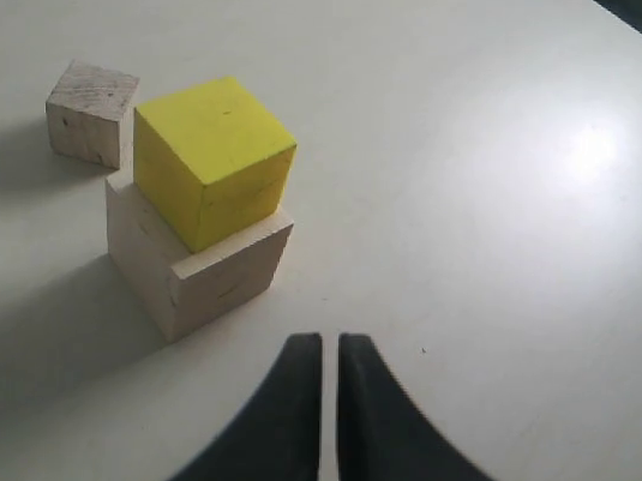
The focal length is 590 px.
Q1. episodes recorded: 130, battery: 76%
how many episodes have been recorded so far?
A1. 130 episodes have been recorded.

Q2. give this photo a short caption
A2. blocks on a pale tabletop

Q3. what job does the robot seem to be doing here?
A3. stacking blocks

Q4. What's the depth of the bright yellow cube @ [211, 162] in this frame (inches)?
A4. 11.3 inches

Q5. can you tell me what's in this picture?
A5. a yellow block sits on top of a pale wooden block on a light table, with a smaller wooden block behind them and dark gripper fingers at the bottom edge.

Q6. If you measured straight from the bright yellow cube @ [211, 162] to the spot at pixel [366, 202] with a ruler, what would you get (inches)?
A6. 8.8 inches

